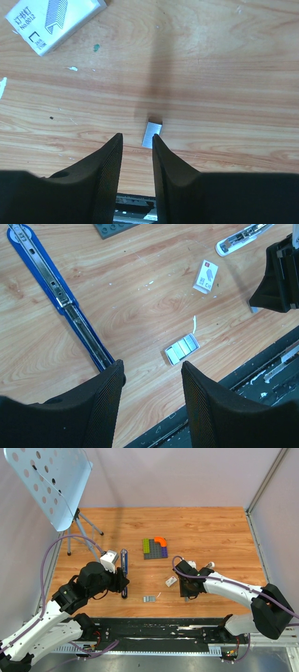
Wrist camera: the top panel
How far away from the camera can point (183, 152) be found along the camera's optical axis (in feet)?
0.615

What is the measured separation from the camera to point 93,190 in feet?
0.217

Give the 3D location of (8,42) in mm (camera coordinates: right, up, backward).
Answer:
(-103, 51, -144)

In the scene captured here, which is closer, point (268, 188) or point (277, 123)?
point (268, 188)

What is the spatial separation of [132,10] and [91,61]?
0.155 feet

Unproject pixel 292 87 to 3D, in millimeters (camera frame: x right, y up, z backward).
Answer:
(108, 18, -152)

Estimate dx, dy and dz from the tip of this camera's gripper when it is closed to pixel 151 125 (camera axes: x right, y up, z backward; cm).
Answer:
(1.1, 0.7, -2.2)

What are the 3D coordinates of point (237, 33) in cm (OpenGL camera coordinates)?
(5.9, 5.3, -13.5)

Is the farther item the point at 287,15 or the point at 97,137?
the point at 97,137

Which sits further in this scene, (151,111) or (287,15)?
(151,111)

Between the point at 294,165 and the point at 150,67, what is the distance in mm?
164

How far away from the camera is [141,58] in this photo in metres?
0.146

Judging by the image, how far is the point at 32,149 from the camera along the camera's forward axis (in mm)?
195

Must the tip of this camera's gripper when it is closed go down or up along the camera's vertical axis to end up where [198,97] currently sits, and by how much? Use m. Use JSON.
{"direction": "up", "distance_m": 0.030}

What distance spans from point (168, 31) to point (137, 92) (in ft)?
0.168

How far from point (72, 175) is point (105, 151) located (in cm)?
3.4

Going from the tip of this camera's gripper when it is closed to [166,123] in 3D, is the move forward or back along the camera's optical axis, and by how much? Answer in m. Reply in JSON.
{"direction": "forward", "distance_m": 0.023}

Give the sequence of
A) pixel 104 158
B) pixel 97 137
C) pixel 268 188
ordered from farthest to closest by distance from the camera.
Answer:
pixel 97 137
pixel 104 158
pixel 268 188

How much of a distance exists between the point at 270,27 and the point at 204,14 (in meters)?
0.045

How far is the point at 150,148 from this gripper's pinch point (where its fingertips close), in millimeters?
43

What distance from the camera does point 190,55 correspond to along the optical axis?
14.3 centimetres

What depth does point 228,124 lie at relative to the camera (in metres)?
0.171

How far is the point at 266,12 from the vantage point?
0.420 ft

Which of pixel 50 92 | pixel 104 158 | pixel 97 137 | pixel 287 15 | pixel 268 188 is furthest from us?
pixel 97 137

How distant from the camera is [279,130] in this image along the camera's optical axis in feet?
0.562

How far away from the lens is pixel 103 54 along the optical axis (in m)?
0.146

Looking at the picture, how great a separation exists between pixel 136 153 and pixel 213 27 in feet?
0.406
